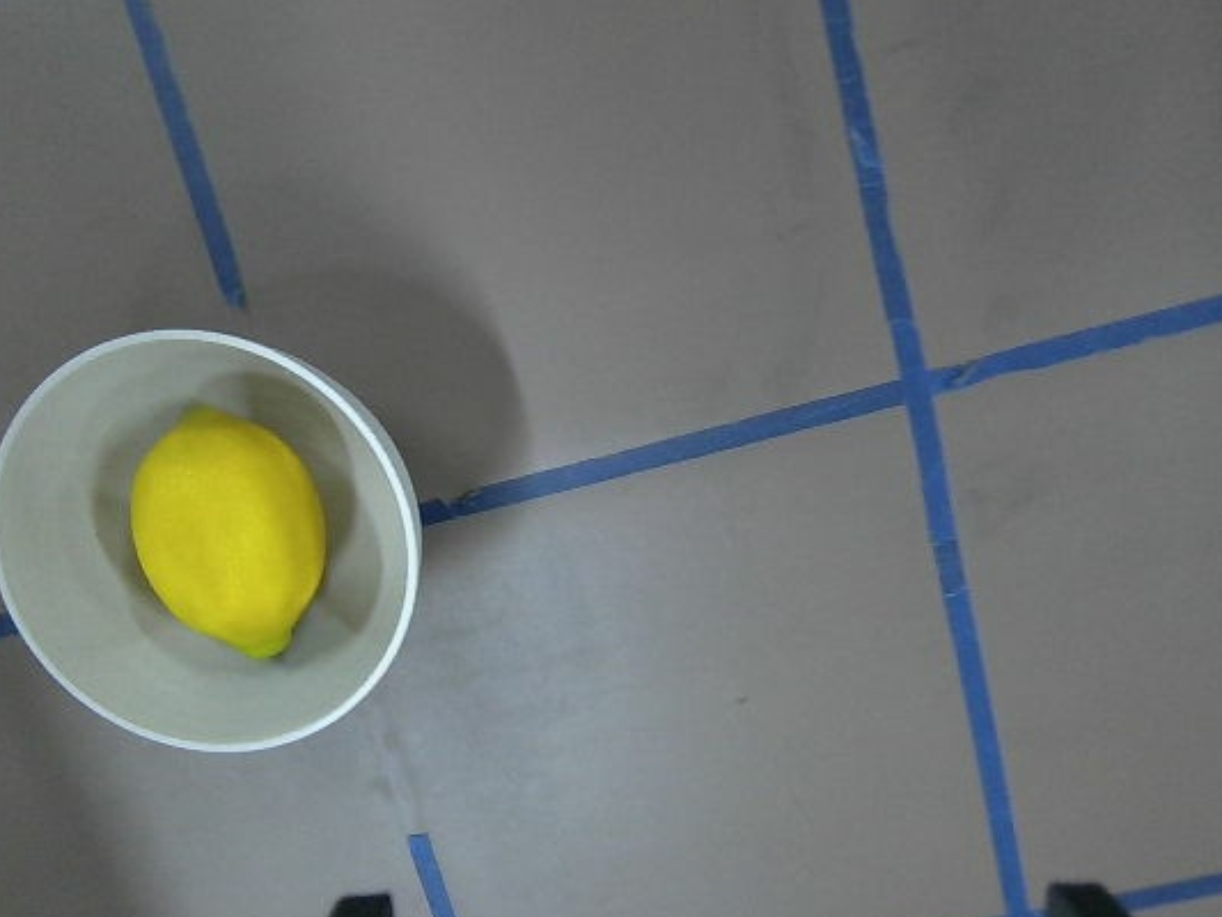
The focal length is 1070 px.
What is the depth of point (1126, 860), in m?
0.451
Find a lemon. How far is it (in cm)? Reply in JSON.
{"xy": [225, 500], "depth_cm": 37.4}
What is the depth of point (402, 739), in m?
0.457
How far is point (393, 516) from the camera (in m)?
0.424
